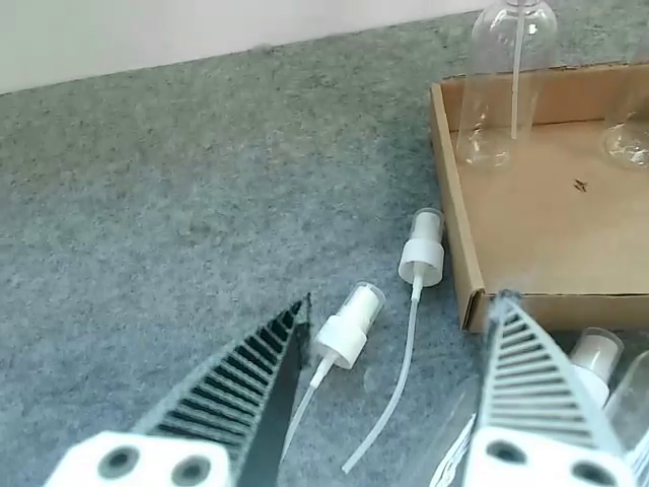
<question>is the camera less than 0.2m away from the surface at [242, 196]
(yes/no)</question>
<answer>No</answer>
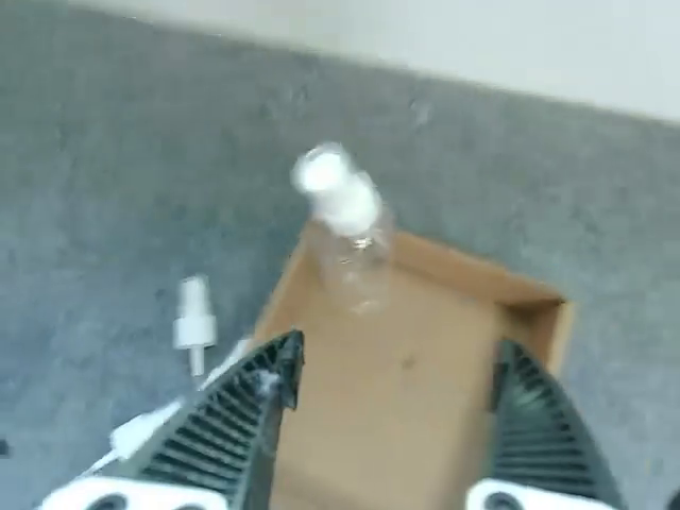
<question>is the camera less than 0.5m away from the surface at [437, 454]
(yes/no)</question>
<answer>Yes</answer>
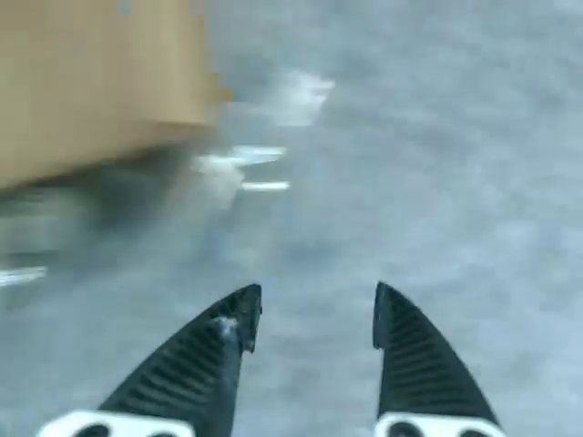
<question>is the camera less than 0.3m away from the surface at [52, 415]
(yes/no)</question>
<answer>Yes</answer>
